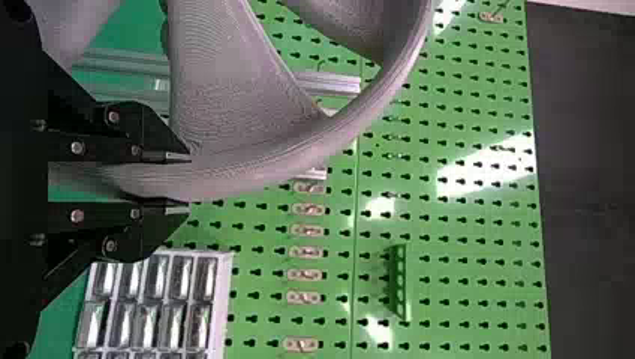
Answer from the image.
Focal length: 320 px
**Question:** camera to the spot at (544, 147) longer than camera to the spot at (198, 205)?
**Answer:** Yes

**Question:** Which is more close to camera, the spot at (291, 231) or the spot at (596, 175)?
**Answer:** The spot at (291, 231)

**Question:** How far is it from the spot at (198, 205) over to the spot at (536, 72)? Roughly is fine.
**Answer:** ~1.07 metres

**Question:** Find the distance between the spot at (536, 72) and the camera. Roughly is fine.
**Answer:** ~1.00 metres

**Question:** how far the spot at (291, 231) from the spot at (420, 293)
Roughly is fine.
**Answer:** ~0.34 metres

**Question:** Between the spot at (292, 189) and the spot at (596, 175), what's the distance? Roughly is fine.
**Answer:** ~0.93 metres

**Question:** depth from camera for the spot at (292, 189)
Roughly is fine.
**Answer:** ~0.78 metres

